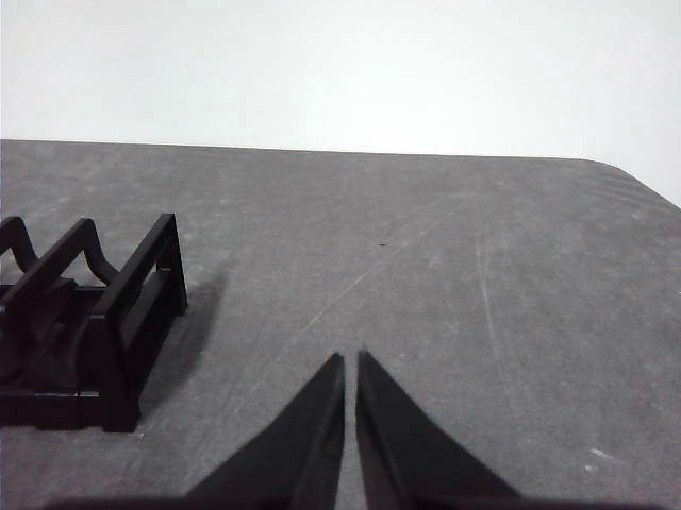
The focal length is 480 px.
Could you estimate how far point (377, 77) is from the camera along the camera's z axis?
25.92 inches

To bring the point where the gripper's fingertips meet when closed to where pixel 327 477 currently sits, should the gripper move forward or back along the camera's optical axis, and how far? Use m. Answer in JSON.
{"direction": "back", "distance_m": 0.031}

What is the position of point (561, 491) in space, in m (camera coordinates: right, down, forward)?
(0.108, 0.121, 0.245)

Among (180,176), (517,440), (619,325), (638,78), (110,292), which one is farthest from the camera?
(638,78)

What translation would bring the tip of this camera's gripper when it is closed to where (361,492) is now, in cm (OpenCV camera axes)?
(0.5, 8.9, 11.6)

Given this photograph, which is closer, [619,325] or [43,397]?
[43,397]

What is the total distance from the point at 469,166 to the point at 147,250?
519 mm

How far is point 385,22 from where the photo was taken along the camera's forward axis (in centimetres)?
62.6

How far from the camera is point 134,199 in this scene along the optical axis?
1.747ft

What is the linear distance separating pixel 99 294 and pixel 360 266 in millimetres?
207

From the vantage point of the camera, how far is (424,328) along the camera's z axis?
14.03 inches

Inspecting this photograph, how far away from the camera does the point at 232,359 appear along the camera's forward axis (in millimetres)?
317

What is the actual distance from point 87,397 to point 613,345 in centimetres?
34.4

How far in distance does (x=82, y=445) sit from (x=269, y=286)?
0.18 meters

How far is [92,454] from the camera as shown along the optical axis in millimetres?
251

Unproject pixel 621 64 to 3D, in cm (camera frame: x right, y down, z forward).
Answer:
(37.2, -25.8, 65.6)

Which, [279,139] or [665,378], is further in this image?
[279,139]

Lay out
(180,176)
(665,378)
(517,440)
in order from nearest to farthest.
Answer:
1. (517,440)
2. (665,378)
3. (180,176)

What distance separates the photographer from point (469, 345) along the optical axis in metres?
0.34

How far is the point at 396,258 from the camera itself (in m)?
0.45

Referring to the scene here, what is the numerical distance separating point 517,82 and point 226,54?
0.40 meters

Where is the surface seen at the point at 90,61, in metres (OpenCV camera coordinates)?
(-0.343, -0.257, 0.641)

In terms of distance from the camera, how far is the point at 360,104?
67.6cm

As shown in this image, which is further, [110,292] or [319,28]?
[319,28]

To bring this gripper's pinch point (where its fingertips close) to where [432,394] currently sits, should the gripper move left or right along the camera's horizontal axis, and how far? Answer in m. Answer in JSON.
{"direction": "right", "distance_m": 0.051}

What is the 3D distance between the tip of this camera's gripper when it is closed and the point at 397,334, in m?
0.23

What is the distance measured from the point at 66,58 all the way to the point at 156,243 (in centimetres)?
49.5
